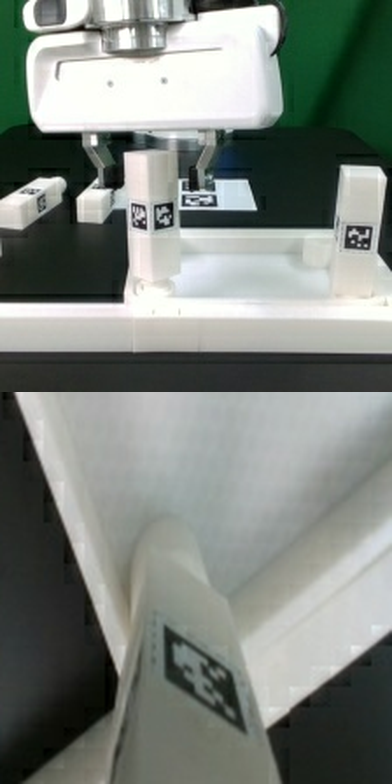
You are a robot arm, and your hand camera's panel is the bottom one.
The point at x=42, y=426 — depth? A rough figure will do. about 14 centimeters
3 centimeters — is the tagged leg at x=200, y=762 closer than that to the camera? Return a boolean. false
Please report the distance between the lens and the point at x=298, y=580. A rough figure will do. about 17 centimeters
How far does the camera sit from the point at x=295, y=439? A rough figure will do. about 18 centimeters
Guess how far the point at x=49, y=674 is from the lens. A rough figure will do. about 19 centimeters
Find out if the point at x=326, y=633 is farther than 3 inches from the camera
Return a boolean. true
